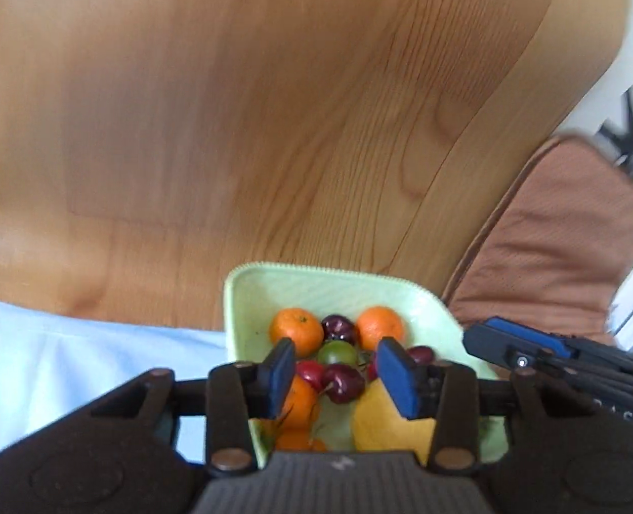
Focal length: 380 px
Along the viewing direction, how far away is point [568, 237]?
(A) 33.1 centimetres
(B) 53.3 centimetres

A

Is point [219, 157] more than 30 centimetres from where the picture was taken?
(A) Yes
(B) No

B

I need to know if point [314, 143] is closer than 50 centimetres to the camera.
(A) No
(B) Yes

B

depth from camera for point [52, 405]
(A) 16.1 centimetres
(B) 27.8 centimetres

A

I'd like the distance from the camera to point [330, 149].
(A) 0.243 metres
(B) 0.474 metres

A

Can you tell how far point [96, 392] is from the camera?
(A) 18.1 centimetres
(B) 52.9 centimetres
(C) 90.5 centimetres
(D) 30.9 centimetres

A

